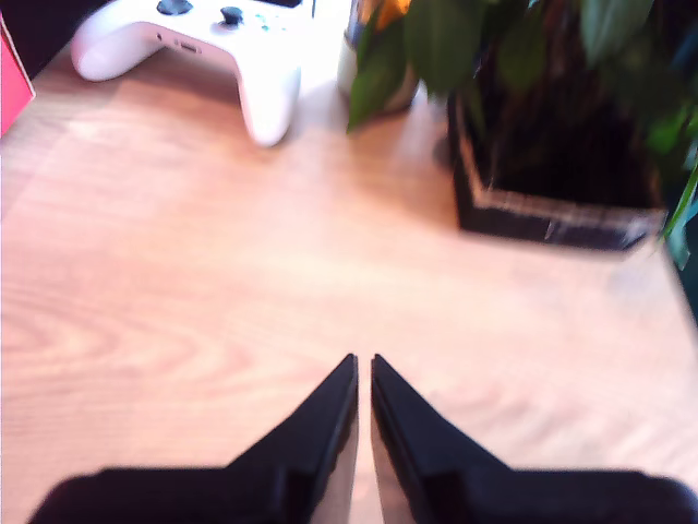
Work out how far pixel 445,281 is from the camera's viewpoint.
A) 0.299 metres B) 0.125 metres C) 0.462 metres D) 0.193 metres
A)

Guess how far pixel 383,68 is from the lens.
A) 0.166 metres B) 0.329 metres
B)

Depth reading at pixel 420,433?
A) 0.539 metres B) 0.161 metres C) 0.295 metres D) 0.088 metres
D)

